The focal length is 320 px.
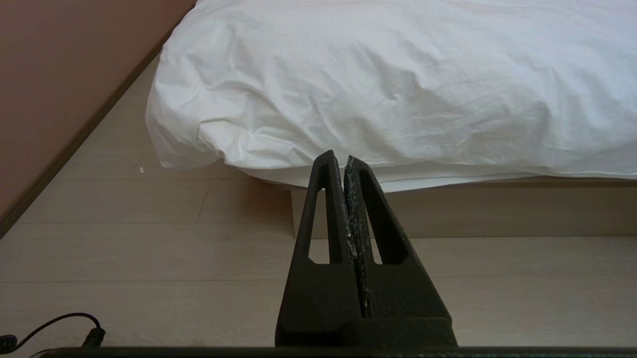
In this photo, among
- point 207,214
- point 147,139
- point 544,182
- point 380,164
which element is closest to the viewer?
point 380,164

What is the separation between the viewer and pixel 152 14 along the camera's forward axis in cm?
178.9

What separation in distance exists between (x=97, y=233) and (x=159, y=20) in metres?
1.47

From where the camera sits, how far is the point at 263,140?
0.53 meters

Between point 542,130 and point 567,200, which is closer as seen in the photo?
point 542,130

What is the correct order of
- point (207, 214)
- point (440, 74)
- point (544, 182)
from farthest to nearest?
1. point (207, 214)
2. point (544, 182)
3. point (440, 74)

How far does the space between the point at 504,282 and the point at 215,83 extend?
85.2 centimetres

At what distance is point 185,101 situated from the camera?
517mm

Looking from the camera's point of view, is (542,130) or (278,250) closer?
(542,130)

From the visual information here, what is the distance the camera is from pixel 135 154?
119.7cm

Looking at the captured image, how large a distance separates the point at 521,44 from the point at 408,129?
214 mm

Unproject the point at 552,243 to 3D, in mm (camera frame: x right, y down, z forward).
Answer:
(678, 183, 927)

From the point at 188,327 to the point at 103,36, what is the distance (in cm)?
131.3

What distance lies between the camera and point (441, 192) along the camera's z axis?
2.609 ft

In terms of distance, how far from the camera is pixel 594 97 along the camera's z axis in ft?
1.63

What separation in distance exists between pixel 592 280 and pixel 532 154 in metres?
0.57

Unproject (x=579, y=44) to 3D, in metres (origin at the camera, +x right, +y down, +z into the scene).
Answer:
(0.418, -0.218, 0.513)

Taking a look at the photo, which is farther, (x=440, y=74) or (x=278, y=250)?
(x=278, y=250)

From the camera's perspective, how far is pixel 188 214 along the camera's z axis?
996mm

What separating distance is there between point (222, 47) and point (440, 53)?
0.36 meters

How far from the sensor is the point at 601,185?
0.76 metres

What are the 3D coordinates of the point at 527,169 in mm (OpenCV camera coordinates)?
(393, -21, 602)

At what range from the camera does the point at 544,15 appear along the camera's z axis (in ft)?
1.81
